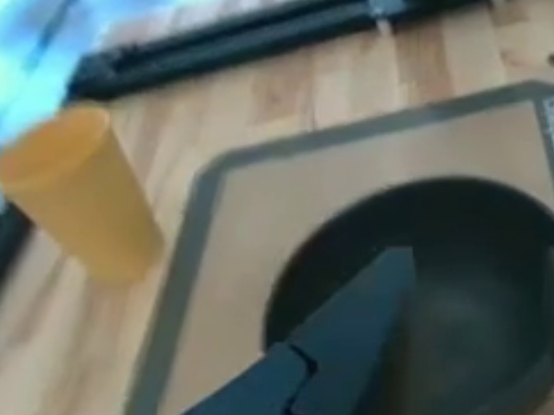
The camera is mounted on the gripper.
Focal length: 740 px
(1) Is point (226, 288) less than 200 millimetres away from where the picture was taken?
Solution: nope
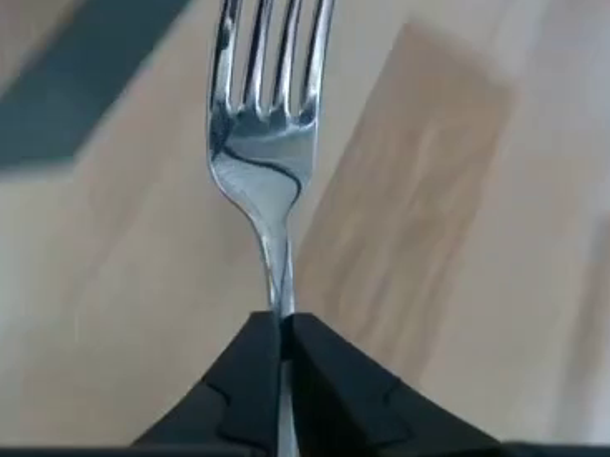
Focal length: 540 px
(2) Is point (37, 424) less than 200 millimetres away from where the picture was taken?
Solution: yep
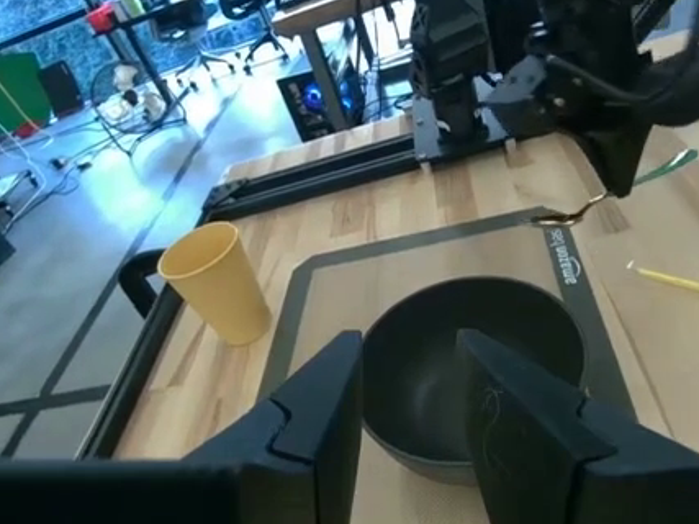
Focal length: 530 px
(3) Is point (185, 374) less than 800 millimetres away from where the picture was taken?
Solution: yep
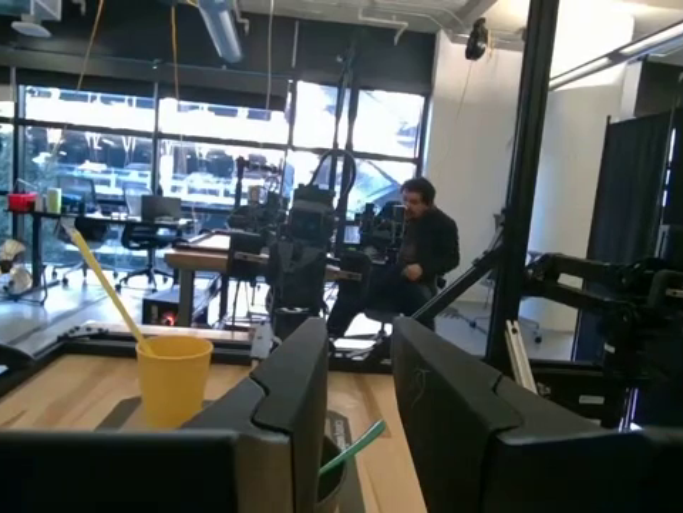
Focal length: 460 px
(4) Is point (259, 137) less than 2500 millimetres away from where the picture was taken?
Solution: nope
